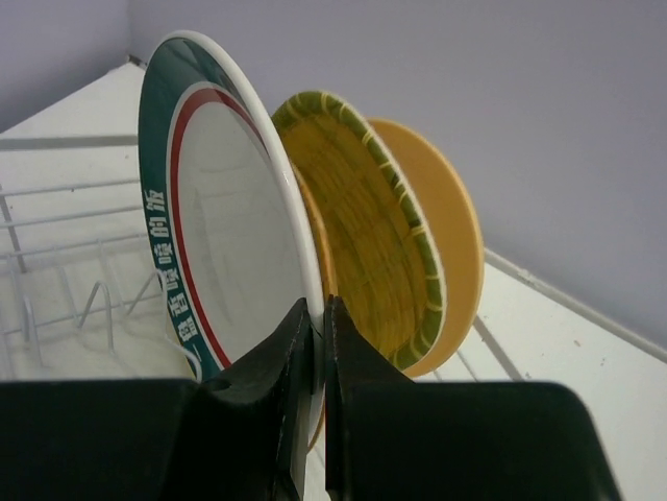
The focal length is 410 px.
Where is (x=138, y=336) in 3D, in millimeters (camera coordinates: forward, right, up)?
(317, -153, -64)

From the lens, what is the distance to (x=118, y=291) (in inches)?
13.06

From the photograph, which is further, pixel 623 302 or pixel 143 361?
pixel 623 302

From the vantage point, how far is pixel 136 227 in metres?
0.37

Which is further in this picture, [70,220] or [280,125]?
[70,220]

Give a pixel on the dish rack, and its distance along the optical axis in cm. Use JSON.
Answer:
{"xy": [64, 142], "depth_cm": 26.6}

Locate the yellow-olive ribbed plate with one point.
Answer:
[360, 251]

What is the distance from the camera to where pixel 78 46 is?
1.477 ft

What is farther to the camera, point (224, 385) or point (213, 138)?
point (213, 138)

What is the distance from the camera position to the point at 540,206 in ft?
1.71

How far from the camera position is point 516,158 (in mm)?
484

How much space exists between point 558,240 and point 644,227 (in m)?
0.10

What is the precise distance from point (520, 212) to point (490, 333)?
0.17m

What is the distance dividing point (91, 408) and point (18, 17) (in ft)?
1.58

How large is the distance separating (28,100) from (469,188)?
0.51m

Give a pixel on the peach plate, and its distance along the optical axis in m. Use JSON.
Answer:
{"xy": [453, 239], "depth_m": 0.249}

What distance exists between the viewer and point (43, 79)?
425 mm

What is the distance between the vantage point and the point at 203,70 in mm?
167

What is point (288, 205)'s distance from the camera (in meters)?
0.12

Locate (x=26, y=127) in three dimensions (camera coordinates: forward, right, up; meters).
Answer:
(0.385, -0.293, 0.119)
